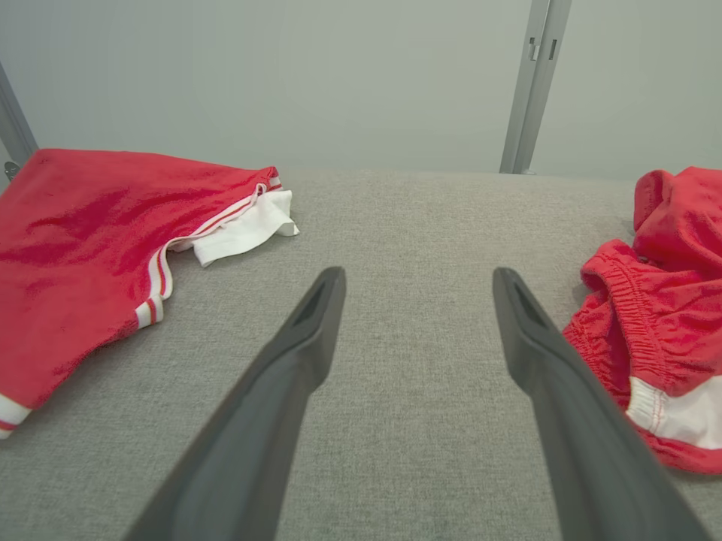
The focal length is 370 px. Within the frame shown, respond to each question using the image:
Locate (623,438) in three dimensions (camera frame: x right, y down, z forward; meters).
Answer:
(0.045, 0.029, 0.058)

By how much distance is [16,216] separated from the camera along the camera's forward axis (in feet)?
0.833

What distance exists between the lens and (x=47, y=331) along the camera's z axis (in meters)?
0.212

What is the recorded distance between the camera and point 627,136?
0.595m

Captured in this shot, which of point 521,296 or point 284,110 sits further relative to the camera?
point 284,110

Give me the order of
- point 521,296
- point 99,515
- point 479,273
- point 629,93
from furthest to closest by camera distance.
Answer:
point 629,93, point 479,273, point 99,515, point 521,296

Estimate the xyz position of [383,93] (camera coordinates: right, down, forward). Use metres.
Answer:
(0.037, -0.293, 0.597)

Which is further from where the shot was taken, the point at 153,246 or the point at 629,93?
the point at 629,93

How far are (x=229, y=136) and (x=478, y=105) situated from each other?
1.445ft

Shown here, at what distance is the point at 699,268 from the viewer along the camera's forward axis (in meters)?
0.194

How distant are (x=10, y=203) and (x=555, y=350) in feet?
1.106

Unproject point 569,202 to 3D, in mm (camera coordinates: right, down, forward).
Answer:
(212, -69, 347)

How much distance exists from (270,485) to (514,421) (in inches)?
6.09

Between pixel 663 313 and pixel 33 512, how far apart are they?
0.320 meters

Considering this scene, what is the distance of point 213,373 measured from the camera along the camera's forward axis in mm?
214

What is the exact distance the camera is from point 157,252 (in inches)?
10.53

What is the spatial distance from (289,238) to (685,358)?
0.270m

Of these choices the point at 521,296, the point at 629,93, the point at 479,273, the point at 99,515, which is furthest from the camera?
the point at 629,93

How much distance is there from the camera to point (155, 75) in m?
0.638

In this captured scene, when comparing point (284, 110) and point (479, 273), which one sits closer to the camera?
point (479, 273)

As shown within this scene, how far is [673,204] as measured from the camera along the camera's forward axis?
0.212m

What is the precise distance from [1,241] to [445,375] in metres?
0.283

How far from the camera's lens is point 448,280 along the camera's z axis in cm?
26.2
